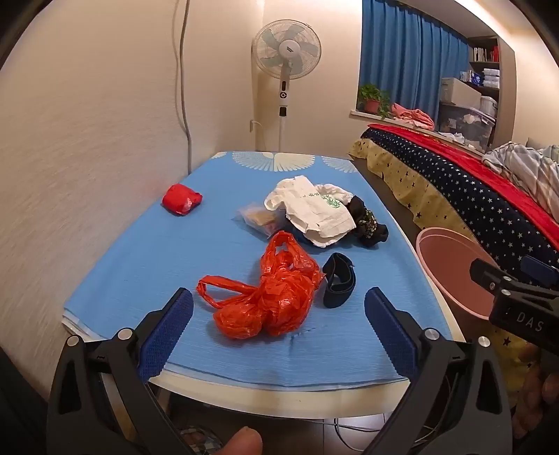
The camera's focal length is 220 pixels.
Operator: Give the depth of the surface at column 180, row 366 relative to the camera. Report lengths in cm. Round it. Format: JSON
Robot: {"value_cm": 15}
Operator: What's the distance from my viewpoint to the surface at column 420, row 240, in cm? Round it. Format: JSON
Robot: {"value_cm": 35}
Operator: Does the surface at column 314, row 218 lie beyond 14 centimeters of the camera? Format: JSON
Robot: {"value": true}
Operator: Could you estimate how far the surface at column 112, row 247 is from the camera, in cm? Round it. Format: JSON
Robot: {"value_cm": 26}
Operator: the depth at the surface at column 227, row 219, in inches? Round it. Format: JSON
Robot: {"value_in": 14}
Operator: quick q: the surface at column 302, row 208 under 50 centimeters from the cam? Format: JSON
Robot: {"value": true}
